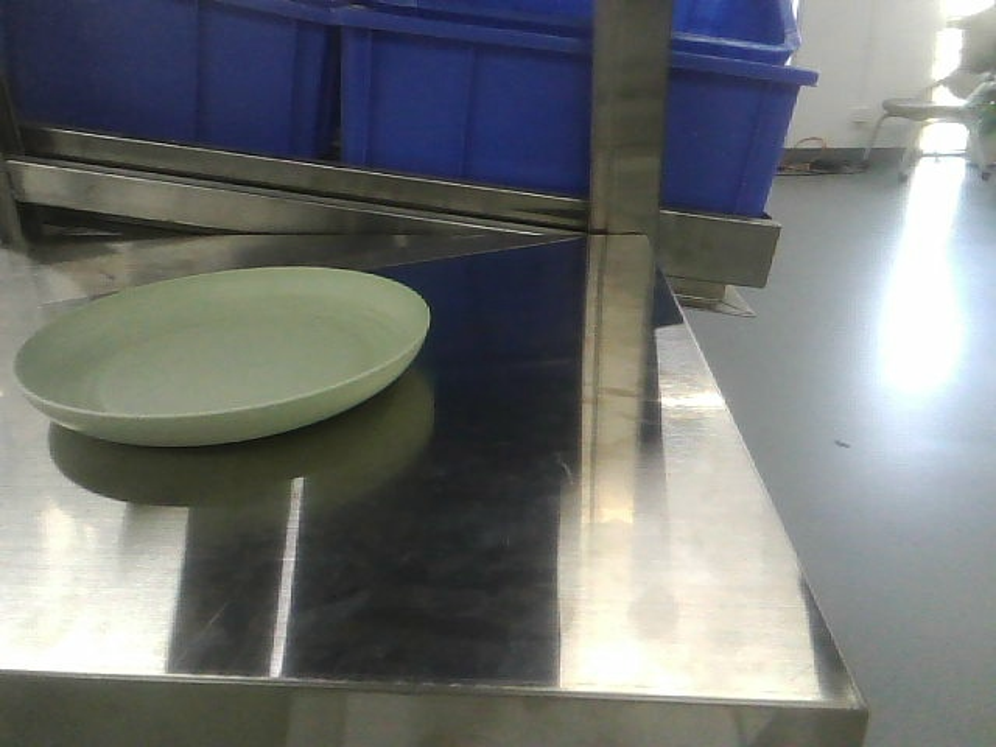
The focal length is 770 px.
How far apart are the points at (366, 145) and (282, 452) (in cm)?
50.2
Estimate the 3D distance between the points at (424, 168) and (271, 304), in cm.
32.7
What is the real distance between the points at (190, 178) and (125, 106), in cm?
14.5
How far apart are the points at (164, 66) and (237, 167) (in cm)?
15.7
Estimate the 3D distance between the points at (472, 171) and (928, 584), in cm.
118.3
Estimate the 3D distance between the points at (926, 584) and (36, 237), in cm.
150.9
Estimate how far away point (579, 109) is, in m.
0.771
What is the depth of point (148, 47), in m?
0.817
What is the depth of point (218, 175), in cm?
79.1
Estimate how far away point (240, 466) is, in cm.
37.2
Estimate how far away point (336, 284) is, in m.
0.534
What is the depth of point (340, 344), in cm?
48.0
